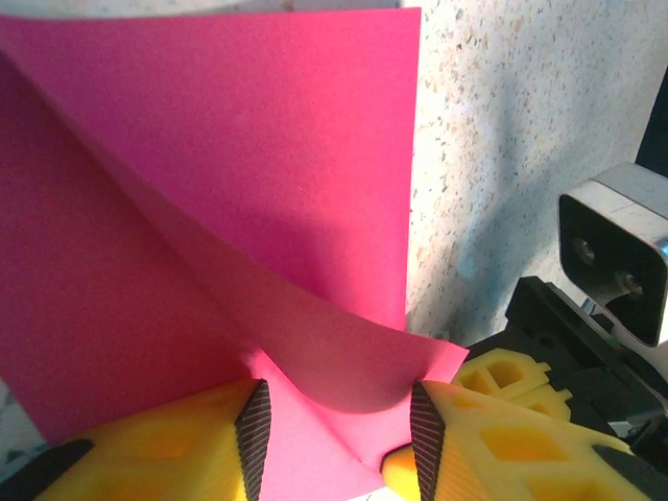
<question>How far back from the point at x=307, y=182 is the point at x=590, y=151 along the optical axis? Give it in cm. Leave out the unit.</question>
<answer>19</answer>
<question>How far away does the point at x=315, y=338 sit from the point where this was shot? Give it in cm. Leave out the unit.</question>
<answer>9</answer>
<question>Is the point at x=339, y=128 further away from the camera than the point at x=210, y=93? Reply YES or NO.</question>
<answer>YES.</answer>
